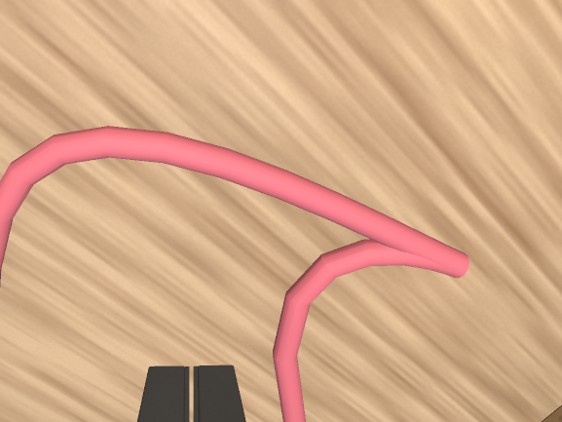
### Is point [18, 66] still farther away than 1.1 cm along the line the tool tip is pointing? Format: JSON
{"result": true}

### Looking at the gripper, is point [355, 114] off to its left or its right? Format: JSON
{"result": "right"}

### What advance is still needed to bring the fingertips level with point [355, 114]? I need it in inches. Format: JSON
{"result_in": 1.1}

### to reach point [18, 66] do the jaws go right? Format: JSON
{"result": false}

